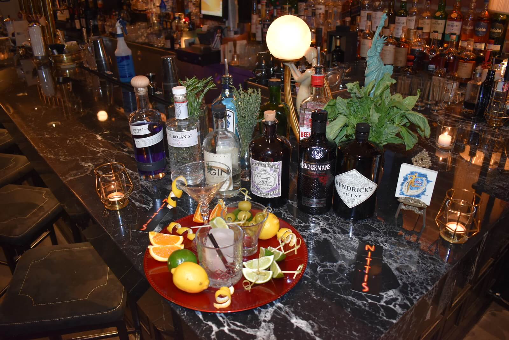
Of the red round plate at <240, 294> and the white figurine lamp at <289, 51>, the camera is closer to the red round plate.
Going straight from the white figurine lamp at <289, 51> to the red round plate at <240, 294> covers 0.71 m.
The true length of the red round plate at <240, 294>, not its pixel size, is 0.32 m.
